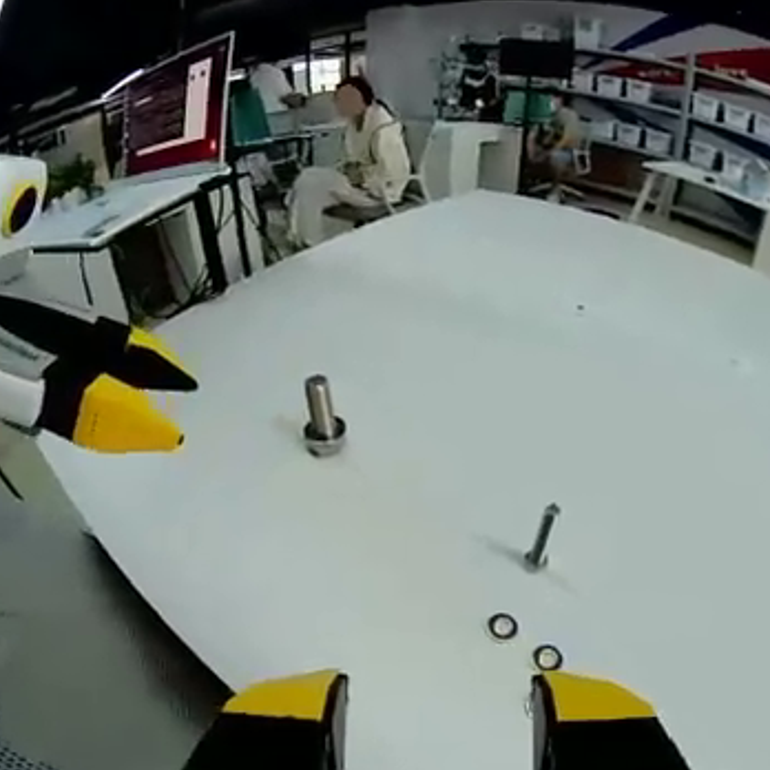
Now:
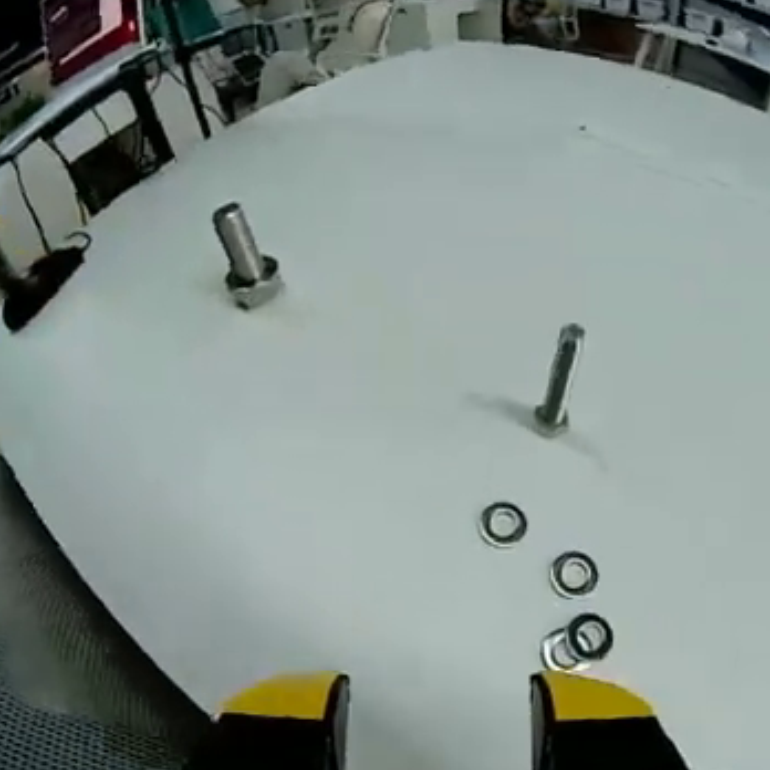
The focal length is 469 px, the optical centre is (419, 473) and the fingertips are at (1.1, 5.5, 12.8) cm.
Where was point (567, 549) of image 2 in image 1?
[543, 644]
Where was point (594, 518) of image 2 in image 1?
[562, 626]
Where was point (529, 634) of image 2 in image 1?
[515, 696]
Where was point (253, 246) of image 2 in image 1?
[330, 410]
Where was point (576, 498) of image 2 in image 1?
[550, 613]
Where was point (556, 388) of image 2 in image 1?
[540, 542]
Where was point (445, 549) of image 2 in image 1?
[457, 646]
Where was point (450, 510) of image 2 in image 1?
[461, 619]
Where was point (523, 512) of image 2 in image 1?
[515, 620]
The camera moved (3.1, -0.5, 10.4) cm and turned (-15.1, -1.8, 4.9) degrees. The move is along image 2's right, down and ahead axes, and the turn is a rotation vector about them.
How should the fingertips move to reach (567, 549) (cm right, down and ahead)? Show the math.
Same point in image 1: (543, 644)
Lens distortion: too large to triangulate
Estimated depth ≈ 17.9 cm
Right of the camera ≈ 5.9 cm
Down from the camera ≈ 3.1 cm
Offset = (right, down, depth) - fingertips = (5.9, 3.1, 17.9) - (1.1, 5.5, 12.8) = (4.8, -2.4, 5.1) cm
Between the fingers? no
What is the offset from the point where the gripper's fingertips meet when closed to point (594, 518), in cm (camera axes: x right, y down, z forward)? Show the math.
Same point in image 1: (562, 626)
Lens distortion: too large to triangulate
Estimated depth ≈ 18.4 cm
Right of the camera ≈ 7.2 cm
Down from the camera ≈ 1.9 cm
Offset = (right, down, depth) - fingertips = (7.2, 1.9, 18.4) - (1.1, 5.5, 12.8) = (6.1, -3.6, 5.6) cm
Between the fingers? no
